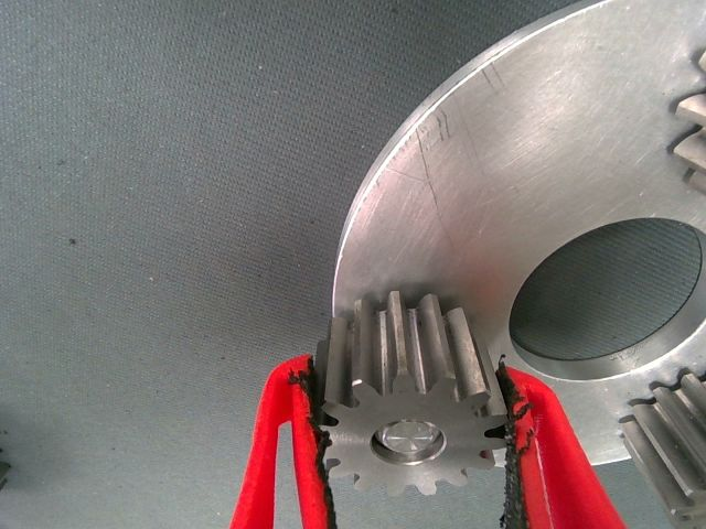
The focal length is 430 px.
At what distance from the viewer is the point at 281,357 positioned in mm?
126

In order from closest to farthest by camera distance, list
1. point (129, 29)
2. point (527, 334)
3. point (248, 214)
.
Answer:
point (129, 29)
point (248, 214)
point (527, 334)

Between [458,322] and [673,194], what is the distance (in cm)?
5.4

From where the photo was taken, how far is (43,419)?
0.136 metres

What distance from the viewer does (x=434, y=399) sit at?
0.270 ft

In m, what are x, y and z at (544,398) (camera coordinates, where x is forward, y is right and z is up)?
(0.081, 0.035, -0.024)

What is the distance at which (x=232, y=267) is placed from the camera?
108mm

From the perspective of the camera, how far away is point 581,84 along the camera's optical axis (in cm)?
7.7

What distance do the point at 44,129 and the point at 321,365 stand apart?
0.075m

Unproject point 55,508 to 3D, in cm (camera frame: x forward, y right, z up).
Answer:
(16.4, -11.7, -9.2)

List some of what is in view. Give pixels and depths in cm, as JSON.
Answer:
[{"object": "smaller gear", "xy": [408, 408], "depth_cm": 8.5}]

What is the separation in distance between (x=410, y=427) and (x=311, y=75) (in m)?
0.075

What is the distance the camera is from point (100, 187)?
9.5cm

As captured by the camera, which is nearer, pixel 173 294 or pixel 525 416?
pixel 525 416

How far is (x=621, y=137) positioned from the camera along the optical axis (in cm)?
8.3

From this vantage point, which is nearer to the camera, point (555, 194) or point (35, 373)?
point (555, 194)

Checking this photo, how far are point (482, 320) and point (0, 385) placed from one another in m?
0.141

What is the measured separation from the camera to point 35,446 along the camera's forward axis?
14.4 cm
